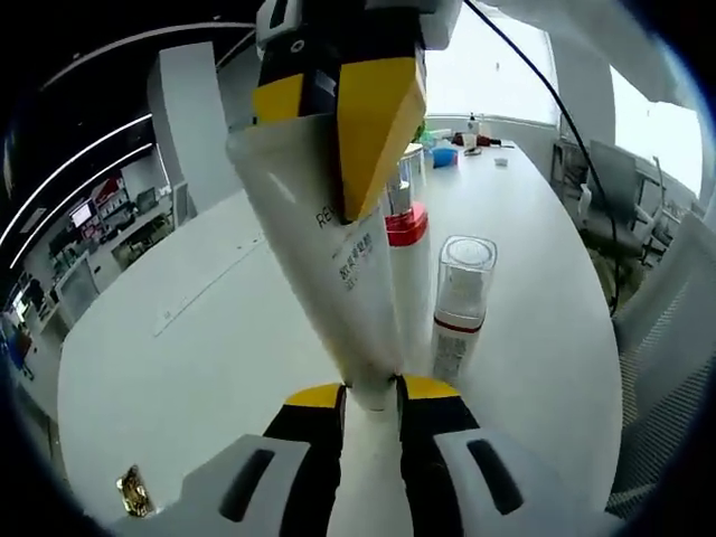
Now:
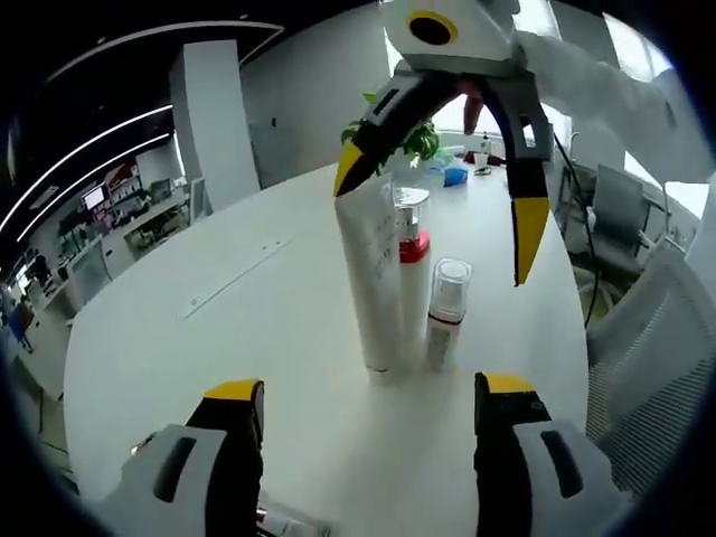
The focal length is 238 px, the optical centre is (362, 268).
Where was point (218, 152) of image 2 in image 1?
[200, 156]
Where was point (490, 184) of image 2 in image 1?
[482, 163]
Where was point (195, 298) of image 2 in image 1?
[169, 309]
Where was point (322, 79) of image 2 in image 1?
hidden
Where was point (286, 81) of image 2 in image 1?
hidden
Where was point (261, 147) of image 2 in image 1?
hidden
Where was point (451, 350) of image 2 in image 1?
[467, 361]
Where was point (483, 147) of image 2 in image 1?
[471, 128]
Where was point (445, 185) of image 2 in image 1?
[435, 166]
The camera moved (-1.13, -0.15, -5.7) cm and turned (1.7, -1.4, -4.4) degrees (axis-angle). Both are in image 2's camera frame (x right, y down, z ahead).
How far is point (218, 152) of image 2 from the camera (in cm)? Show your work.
In image 1: (200, 156)
Lens distortion: too large to triangulate
Estimated depth ≈ 213.5 cm
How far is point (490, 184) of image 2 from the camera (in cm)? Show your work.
In image 1: (482, 163)
Lens distortion: too large to triangulate
Estimated depth ≈ 76.8 cm
